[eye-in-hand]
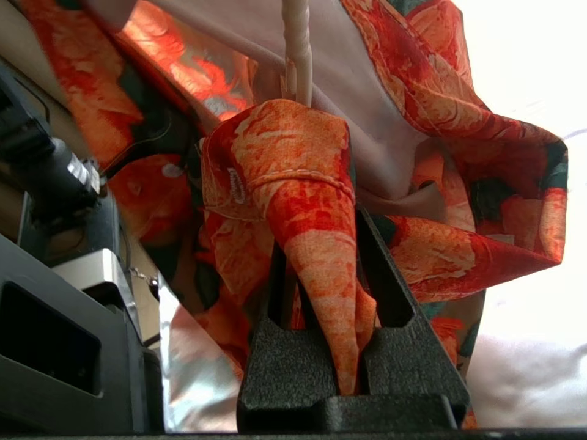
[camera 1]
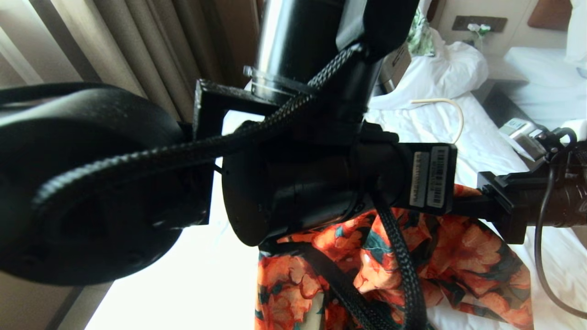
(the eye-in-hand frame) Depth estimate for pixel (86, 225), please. 0.575 m
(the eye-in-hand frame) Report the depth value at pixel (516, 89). 0.440 m
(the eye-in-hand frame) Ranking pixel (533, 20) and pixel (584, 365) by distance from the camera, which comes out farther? pixel (533, 20)
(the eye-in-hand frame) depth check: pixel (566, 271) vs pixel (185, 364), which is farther pixel (185, 364)
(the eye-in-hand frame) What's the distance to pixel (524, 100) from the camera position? 0.429 m
